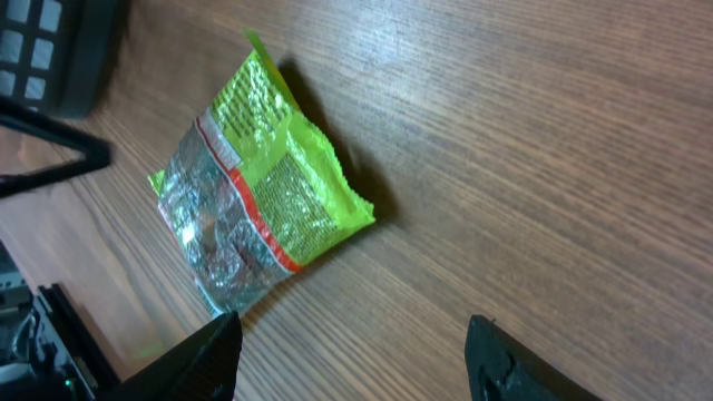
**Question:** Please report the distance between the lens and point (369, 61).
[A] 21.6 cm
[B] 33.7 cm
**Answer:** A

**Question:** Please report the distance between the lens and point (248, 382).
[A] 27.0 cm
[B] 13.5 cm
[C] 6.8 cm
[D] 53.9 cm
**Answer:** A

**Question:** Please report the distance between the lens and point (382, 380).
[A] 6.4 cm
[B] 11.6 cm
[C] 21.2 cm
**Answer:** C

